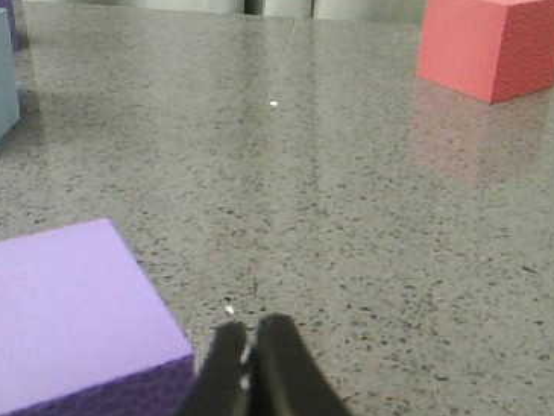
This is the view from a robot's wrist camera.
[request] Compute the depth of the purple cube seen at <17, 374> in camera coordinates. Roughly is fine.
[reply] Its depth is about 145 mm.
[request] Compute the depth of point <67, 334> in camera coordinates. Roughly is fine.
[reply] Its depth is about 156 mm.
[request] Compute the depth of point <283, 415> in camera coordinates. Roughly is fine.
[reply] Its depth is about 86 mm.
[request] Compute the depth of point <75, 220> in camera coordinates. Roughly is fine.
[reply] Its depth is about 313 mm.
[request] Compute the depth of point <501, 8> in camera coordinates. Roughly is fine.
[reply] Its depth is about 425 mm.
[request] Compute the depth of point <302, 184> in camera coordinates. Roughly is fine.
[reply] Its depth is about 349 mm.
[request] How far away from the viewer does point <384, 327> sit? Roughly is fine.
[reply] About 259 mm from the camera.
